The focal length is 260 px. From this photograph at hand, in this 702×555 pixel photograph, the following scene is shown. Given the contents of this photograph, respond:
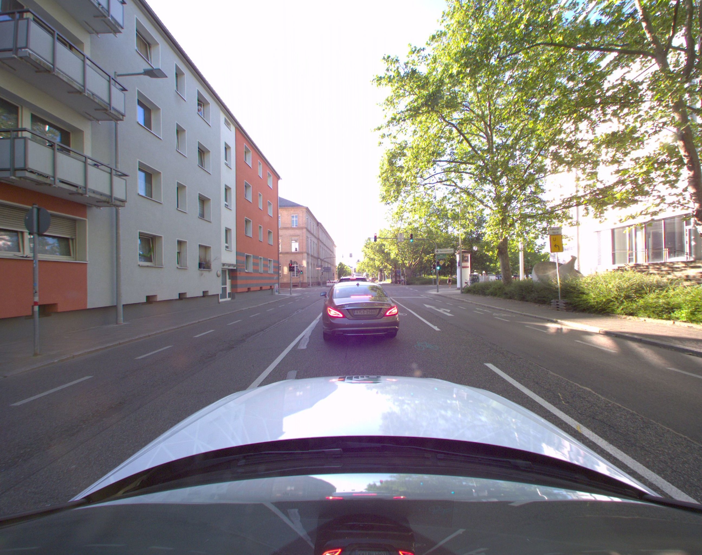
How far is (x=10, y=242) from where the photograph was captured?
6.79 meters

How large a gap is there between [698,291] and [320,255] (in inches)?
2191

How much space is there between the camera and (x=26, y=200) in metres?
6.80

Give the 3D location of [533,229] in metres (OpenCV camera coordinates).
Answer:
(14.17, -3.68, 21.00)

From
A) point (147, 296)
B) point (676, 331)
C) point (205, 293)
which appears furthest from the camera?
point (205, 293)

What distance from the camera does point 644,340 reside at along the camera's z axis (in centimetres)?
627

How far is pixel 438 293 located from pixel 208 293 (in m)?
19.3

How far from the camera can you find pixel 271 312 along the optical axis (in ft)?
40.9

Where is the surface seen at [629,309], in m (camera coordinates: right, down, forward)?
(8.92, 1.07, 8.55)

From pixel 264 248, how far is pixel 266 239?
109 centimetres

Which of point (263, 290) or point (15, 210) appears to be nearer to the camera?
point (15, 210)

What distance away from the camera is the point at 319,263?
57046mm

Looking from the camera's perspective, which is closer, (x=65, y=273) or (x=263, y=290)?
(x=65, y=273)

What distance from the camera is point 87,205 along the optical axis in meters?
8.12

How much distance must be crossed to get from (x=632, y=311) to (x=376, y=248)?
64432mm

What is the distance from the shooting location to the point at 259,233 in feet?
75.6

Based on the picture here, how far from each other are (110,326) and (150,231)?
401 centimetres

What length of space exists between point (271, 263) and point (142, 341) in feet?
63.2

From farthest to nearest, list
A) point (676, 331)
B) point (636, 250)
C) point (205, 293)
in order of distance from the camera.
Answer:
point (636, 250) > point (205, 293) > point (676, 331)

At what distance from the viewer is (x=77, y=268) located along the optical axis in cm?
794

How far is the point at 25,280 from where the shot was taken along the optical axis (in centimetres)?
672

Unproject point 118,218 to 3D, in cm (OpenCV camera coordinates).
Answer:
(-823, -196, 910)

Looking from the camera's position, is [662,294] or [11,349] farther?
[662,294]
